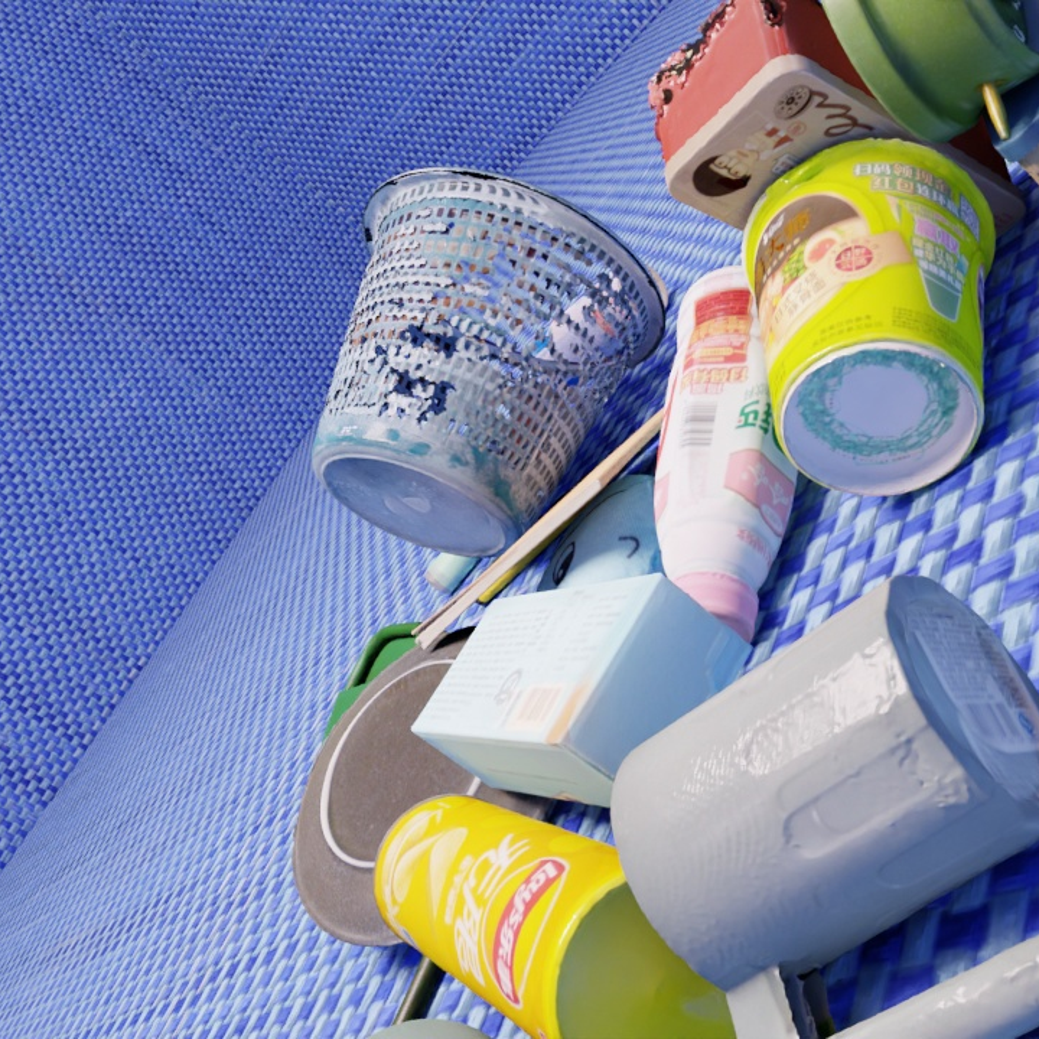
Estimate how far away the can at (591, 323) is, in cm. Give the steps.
Edges: (546, 327), (663, 327)
Actual span parallel to the image plane ≈ 9.7 cm
Span in pixels = 663 − 546 = 117 px
Focal length ≈ 1320 px
Distance from the camera = focal length × actual span ÷ span in pixels = 1320 × 9.7 ÷ 117 = 109.4 cm
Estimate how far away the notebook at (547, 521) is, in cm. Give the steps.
Edges: (419, 646), (661, 425)
Actual span parallel to the image plane ≈ 18.7 cm
Span in pixels = √((661 − 419)² + (646 − 425)²) = 328 px
Distance from the camera = focal length × actual span ÷ span in pixels = 1320 × 18.7 ÷ 328 = 75.3 cm
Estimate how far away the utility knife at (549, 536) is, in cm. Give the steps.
Edges: (480, 605), (605, 481)
Actual span parallel to the image plane ≈ 12.0 cm
Span in pixels = √((605 − 480)² + (605 − 481)²) = 176 px
Distance from the camera = focal length × actual span ÷ span in pixels = 1320 × 12.0 ÷ 176 = 90.0 cm
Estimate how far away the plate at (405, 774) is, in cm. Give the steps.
Edges: (469, 629), (343, 941)
Actual span parallel to the image plane ≈ 16.9 cm
Span in pixels = √((469 − 343)² + (941 − 629)²) = 336 px
Distance from the camera = focal length × actual span ÷ span in pixels = 1320 × 16.9 ÷ 336 = 66.4 cm
